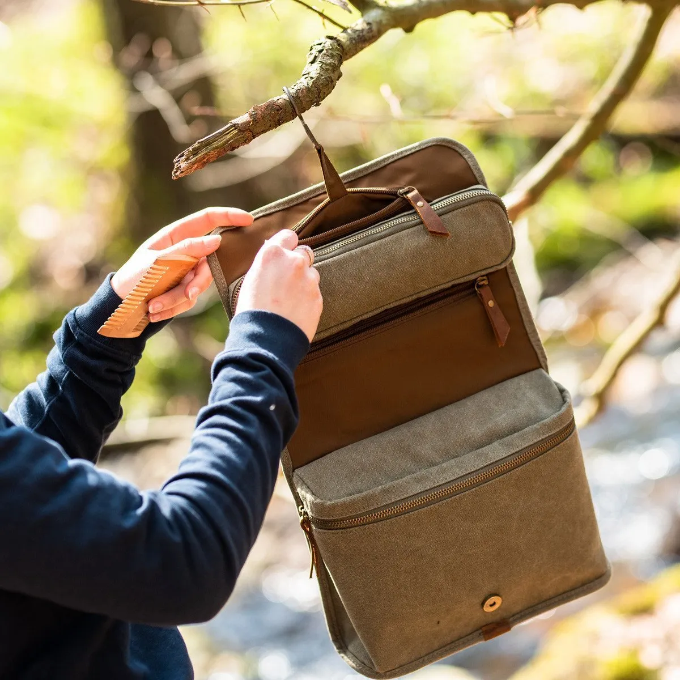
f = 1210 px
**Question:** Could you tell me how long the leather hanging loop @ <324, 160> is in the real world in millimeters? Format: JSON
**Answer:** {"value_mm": 116}

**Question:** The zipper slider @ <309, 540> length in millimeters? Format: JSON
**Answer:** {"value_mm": 68}

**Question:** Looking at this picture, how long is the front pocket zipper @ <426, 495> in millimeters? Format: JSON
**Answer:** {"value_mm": 271}

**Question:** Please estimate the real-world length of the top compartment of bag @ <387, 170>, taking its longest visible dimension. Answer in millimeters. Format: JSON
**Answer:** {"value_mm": 268}

